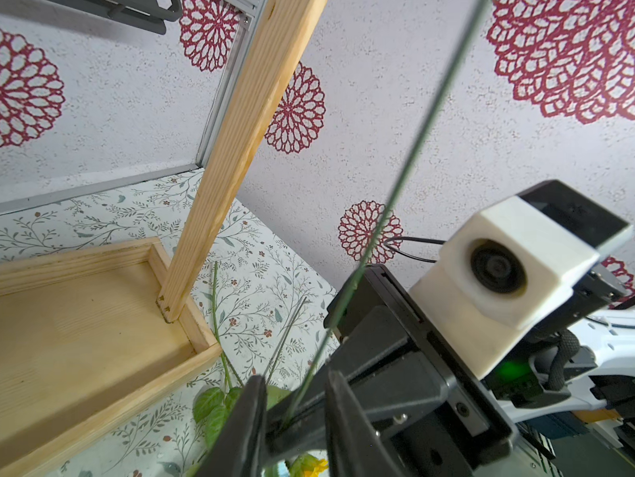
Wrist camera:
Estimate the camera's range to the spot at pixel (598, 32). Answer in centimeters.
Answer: 45.3 centimeters.
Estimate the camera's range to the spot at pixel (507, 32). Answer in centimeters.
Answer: 49.3 centimeters.
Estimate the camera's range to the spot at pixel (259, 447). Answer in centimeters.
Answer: 7.8 centimeters.
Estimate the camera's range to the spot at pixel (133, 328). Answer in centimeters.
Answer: 39.7 centimeters.
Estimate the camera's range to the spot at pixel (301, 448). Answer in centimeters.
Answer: 11.2 centimeters.
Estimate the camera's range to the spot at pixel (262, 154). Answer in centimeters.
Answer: 77.2 centimeters.
